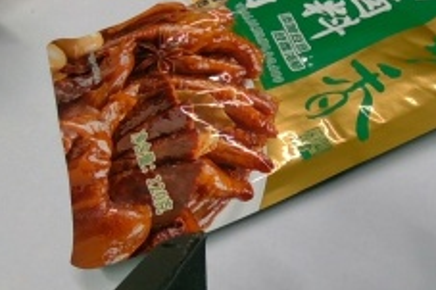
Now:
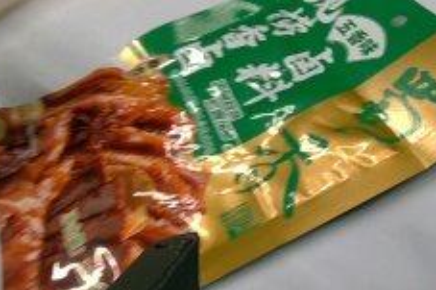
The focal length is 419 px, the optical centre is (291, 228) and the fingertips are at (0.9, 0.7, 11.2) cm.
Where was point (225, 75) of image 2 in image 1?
[291, 10]
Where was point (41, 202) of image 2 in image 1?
[106, 125]
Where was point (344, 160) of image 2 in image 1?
[419, 88]
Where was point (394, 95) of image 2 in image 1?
out of view
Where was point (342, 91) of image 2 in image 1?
[412, 26]
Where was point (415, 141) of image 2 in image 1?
out of view
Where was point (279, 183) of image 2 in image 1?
[351, 109]
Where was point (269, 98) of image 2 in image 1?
[337, 33]
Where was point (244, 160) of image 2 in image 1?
[315, 88]
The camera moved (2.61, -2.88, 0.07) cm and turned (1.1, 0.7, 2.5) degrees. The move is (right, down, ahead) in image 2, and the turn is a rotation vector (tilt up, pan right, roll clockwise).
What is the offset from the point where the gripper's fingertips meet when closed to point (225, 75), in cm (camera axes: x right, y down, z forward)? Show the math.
In image 1: (291, 10)
Lens distortion: small
With the camera's turn undone = (291, 10) rotated by (-1.1, -0.7, -2.5) degrees = (277, 20)
Parallax in y = 20 − 75 = -55 px
Pixels from centre = 20 − 228 = -208 px
Depth = (focal length × move down − pixels from centre × move ahead) / parallax = (419 × (-2.88) − (-208) × 0.07) / (-55) = (-1206.72 − (-14.56)) / (-55) = -1192.16 / (-55) = 21.7 cm
Right of the camera = (x − centre x) × depth / focal length = (225 − 291) × 21.7 / 419 = -3.4 cm
Down from the camera = (y − centre y) × depth / focal length = (75 − 228) × 21.7 / 419 = -7.9 cm
From the fingertips = (right, down, depth) − fingertips = (-3.4, -7.9, 21.7) − (0.9, 0.7, 11.2) = (-4.3, -8.6, 10.5) cm
Would closing now pinch that exact spot? no
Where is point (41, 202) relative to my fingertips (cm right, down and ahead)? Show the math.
In image 1: (106, 125)
Lens distortion: small
With the camera's turn undone = (106, 125) rotated by (-1.1, -0.7, -2.5) degrees = (97, 141)
Parallax in y = 141 − 202 = -61 px
Pixels from centre = 141 − 228 = -87 px
Depth = (focal length × move down − pixels from centre × move ahead) / parallax = (419 × (-2.88) − (-87) × 0.07) / (-61) = (-1206.72 − (-6.09)) / (-61) = -1200.63 / (-61) = 19.7 cm
Right of the camera = (x − centre x) × depth / focal length = (41 − 291) × 19.7 / 419 = -11.8 cm
Down from the camera = (y − centre y) × depth / focal length = (202 − 228) × 19.7 / 419 = -1.2 cm
From the fingertips = (right, down, depth) − fingertips = (-11.8, -1.2, 19.7) − (0.9, 0.7, 11.2) = (-12.7, -1.9, 8.5) cm
Would closing now pinch that exact spot? no
